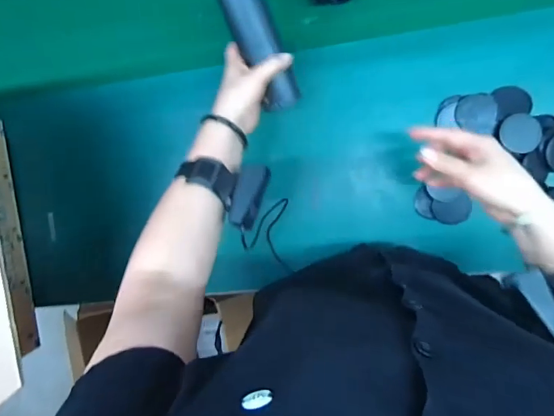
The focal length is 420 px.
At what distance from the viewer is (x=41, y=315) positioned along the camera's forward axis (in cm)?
69.2

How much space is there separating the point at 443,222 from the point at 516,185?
0.183m

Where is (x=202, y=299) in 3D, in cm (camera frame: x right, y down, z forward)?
(-7.5, 9.0, 40.9)

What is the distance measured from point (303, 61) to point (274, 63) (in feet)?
0.504

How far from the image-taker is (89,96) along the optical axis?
68.5 centimetres

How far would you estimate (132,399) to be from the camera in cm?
27.3

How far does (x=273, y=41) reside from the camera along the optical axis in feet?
1.674

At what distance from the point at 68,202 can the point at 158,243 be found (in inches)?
14.37

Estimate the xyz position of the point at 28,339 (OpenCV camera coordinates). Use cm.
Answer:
(-39.8, 20.9, 64.5)

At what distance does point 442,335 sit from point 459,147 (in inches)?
10.36

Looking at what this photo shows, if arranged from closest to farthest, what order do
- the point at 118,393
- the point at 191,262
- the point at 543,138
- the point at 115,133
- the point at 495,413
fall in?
the point at 495,413 < the point at 118,393 < the point at 191,262 < the point at 543,138 < the point at 115,133

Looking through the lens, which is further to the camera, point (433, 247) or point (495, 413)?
point (433, 247)

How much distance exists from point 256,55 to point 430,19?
0.943 feet

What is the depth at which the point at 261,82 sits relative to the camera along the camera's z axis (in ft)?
1.615

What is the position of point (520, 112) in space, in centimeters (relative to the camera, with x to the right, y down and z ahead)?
(31.9, -12.6, 57.0)

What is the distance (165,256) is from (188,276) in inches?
1.19

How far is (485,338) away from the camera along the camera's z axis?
0.262 m

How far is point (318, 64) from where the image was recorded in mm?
629

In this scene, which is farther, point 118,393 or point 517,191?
point 517,191

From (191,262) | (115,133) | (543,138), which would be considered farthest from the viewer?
(115,133)

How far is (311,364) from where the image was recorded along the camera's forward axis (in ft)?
0.830

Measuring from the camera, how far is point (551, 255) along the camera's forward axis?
1.328 ft
